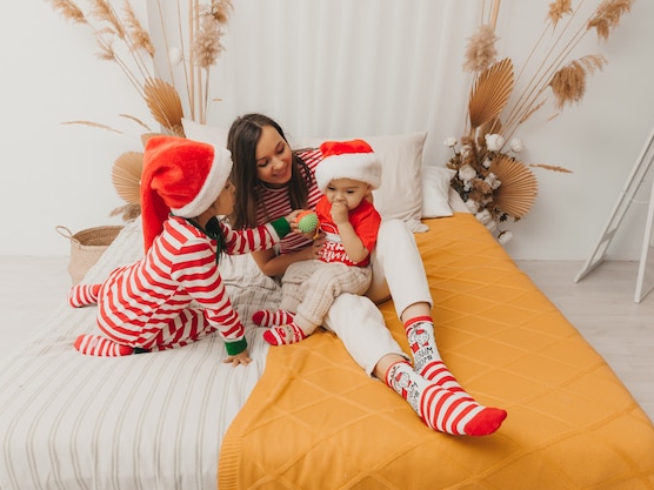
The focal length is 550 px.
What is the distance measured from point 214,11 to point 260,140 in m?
1.01

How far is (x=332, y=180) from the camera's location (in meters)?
1.53

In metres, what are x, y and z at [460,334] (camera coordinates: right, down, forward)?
(0.36, 0.24, 1.50)

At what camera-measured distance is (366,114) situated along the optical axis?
265cm

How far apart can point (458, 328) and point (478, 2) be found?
168 centimetres

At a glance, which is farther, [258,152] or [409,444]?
[258,152]

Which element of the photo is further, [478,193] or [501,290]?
[478,193]

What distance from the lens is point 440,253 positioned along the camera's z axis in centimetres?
202

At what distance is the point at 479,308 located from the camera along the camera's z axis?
1.63 meters

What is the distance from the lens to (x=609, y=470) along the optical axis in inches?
43.4

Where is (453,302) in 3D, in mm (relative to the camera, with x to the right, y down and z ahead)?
(386, 176, 1676)

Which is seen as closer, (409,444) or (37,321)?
(409,444)

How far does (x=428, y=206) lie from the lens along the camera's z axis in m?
2.37

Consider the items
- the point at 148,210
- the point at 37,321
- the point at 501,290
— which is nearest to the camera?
the point at 148,210

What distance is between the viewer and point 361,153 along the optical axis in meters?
1.52

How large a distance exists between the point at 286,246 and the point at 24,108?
168 cm

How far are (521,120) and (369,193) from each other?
4.28 feet

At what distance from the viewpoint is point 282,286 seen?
1716 millimetres

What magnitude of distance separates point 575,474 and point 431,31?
205cm

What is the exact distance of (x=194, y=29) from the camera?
8.35 ft

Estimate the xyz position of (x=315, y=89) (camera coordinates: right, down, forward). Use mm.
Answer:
(-53, -736, 2614)

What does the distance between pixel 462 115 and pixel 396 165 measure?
615 millimetres

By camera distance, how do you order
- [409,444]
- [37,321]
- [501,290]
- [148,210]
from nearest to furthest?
[409,444], [148,210], [501,290], [37,321]
